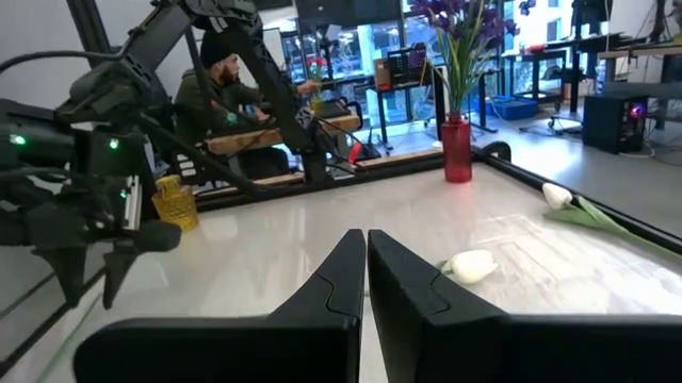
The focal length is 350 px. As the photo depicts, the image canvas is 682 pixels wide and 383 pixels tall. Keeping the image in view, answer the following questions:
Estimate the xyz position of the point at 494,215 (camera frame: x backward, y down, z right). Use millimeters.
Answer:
(-525, 39, 235)

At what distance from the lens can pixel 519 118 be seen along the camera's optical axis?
15.498 feet

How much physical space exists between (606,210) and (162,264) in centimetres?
65.1

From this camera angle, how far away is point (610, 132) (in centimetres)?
301.5

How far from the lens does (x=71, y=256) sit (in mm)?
395

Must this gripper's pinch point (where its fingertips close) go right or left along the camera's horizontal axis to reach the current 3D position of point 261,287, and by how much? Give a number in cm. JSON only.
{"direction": "left", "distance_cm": 11.1}

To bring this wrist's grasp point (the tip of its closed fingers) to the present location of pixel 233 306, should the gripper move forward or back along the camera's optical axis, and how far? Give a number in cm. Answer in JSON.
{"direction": "forward", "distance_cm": 29.9}

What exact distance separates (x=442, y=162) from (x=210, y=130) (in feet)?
4.633

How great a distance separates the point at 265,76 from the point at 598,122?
355.1 cm

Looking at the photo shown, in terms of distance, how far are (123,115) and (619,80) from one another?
421.9 cm

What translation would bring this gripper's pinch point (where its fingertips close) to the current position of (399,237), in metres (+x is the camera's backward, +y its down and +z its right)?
(-0.397, 0.052, 0.074)

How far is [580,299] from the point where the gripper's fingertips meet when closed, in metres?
0.325

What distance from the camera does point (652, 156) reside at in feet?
9.278

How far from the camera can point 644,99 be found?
287.2 cm

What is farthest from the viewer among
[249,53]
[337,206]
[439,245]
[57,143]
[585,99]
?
[585,99]

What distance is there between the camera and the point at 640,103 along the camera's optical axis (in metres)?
2.884

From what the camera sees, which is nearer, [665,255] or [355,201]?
[665,255]

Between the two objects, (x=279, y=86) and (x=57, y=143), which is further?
(x=279, y=86)

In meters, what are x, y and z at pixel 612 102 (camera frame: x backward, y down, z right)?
(-2.933, -0.748, 2.331)

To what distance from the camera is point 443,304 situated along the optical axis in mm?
62

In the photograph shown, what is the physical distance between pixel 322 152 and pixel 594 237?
0.493 meters

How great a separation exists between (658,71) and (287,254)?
4.351 metres

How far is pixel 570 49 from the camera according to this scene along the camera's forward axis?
12.181 feet

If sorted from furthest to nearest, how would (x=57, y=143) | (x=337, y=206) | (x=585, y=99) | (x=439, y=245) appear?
(x=585, y=99) > (x=337, y=206) > (x=439, y=245) > (x=57, y=143)

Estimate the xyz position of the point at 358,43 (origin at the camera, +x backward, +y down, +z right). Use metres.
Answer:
(-4.067, -1.731, 0.207)

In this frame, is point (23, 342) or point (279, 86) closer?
point (23, 342)

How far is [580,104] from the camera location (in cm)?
420.8
